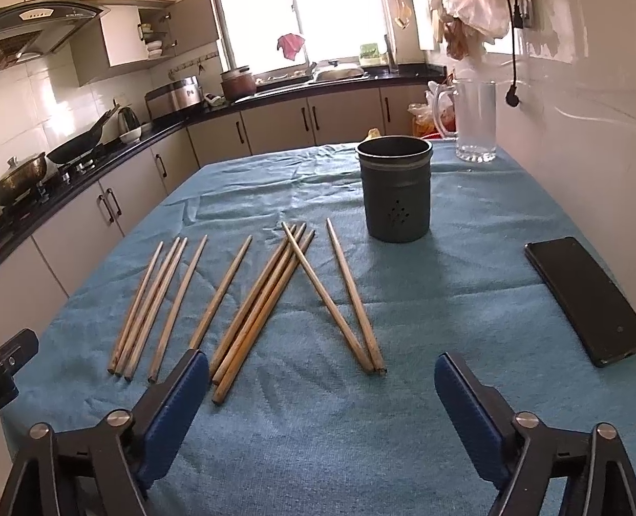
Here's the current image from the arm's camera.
- the dark holder at pixel column 394, row 189 depth from viewpoint: 30.0 centimetres
- the chopsticks at pixel column 247, row 303 camera distance: 28.9 centimetres
- range the worktop at pixel column 378, row 475 to pixel column 483, row 503: 6.7 centimetres
- farther from camera (the worktop at pixel column 378, row 475 vs pixel column 252, row 71): pixel column 252, row 71
- closer: pixel column 273, row 119 or pixel column 449, row 75: pixel column 449, row 75
- deeper of pixel column 483, row 503 and pixel column 113, row 83: pixel column 113, row 83
